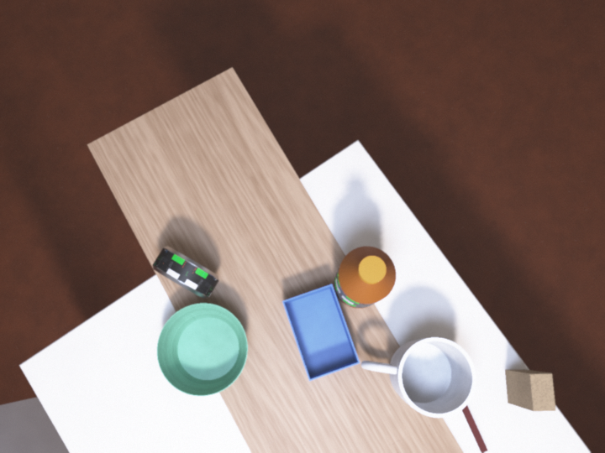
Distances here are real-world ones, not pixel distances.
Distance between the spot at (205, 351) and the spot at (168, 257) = 14.5 cm
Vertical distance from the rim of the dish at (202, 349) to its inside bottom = 4.6 cm
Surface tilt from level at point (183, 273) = 11°
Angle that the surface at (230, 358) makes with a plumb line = 89°
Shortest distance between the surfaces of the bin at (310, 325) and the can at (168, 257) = 8.8 cm
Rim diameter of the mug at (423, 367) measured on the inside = 8.4 cm
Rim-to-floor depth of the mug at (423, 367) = 9.1 cm
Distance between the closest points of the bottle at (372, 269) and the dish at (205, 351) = 13.1 cm
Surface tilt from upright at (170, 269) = 78°
